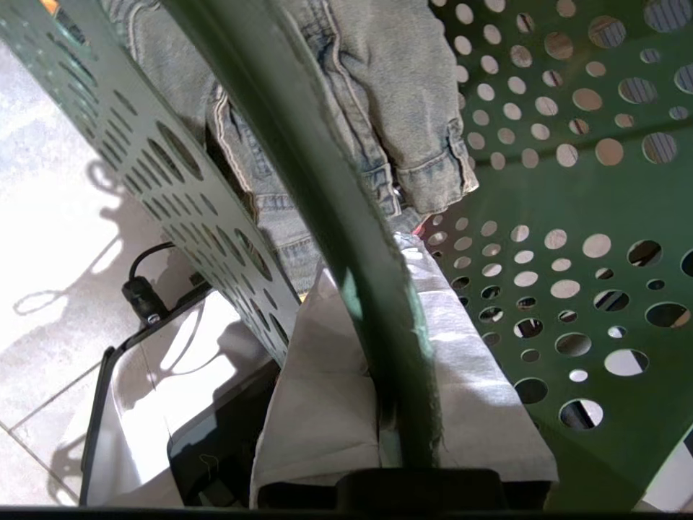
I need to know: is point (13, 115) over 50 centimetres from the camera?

yes

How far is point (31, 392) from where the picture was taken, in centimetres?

61.7 centimetres

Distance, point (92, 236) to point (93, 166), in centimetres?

9.6 centimetres

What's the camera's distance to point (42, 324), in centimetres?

62.1 centimetres

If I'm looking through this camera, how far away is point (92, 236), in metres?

0.639 metres

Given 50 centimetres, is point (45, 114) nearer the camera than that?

no

